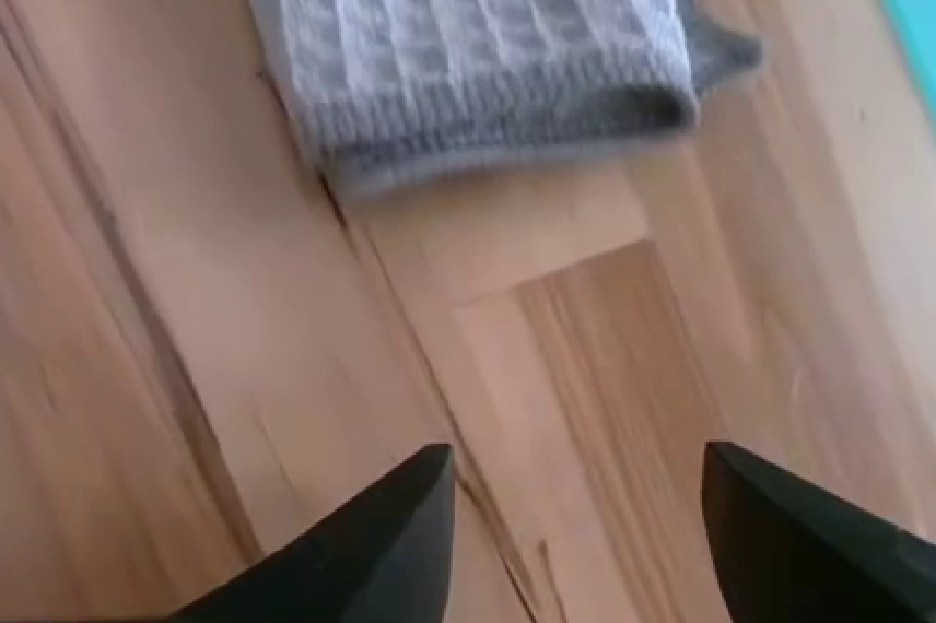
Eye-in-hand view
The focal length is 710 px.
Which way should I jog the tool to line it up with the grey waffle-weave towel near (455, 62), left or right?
left
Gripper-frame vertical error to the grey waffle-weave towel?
6.0 cm up
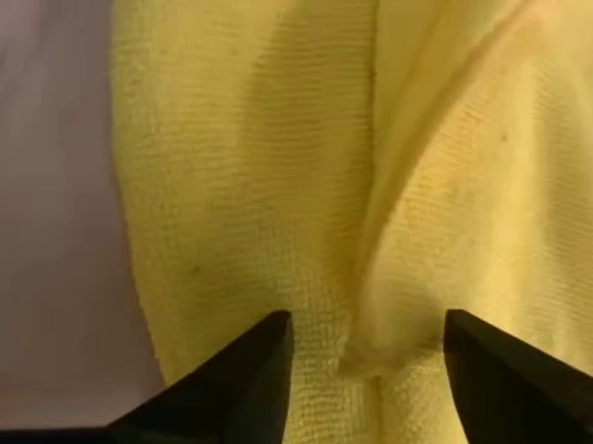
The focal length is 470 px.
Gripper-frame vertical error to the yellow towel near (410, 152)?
3.7 cm up
